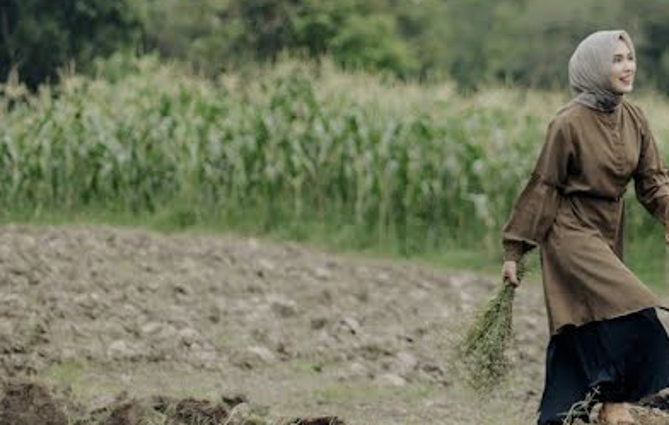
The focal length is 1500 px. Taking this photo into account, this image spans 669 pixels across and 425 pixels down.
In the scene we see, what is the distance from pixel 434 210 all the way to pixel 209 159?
265 cm

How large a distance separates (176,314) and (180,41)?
39.0 meters

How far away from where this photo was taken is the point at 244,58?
37739 mm

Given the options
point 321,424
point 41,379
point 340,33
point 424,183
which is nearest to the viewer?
point 321,424

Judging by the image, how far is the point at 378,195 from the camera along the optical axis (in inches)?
647

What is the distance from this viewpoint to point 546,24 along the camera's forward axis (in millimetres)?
52281

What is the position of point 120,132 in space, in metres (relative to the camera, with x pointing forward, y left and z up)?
(17.67, 2.46, 0.93)

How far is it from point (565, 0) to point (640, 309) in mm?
50105

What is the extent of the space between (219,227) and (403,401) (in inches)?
329

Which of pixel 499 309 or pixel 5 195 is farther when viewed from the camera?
pixel 5 195

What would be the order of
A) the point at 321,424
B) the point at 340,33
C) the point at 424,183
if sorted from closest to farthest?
the point at 321,424 → the point at 424,183 → the point at 340,33

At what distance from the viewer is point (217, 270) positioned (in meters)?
12.6

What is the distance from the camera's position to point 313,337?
411 inches

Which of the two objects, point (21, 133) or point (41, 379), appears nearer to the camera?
point (41, 379)

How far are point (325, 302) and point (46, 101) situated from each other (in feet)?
25.6

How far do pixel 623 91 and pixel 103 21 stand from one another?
3320cm

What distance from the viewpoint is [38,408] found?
6.41 m

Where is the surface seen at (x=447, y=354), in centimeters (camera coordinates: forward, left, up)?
(886, -67, -84)

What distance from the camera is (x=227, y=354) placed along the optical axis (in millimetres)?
9615

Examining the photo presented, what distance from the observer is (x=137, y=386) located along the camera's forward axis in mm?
8500

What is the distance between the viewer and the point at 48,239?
13.5 meters

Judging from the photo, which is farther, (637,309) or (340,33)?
(340,33)

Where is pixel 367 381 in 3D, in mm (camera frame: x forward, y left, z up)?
(9110, -204, -1019)
